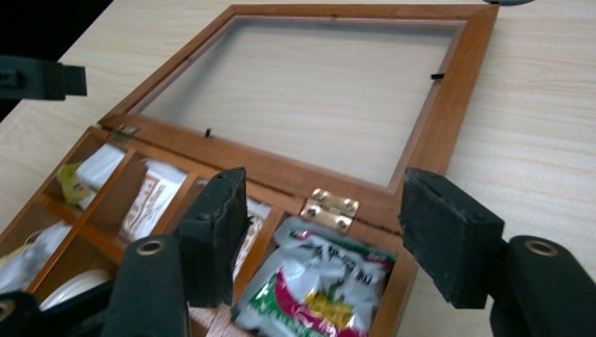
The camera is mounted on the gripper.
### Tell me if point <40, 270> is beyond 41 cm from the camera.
no

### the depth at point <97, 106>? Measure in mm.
It's roughly 355 mm from the lens.

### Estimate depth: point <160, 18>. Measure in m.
Roughly 0.405 m.

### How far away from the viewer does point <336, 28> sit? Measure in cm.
28.2 cm from the camera.

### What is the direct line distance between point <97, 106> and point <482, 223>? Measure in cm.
About 40.8 cm, straight-line.

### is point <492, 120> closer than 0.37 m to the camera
yes

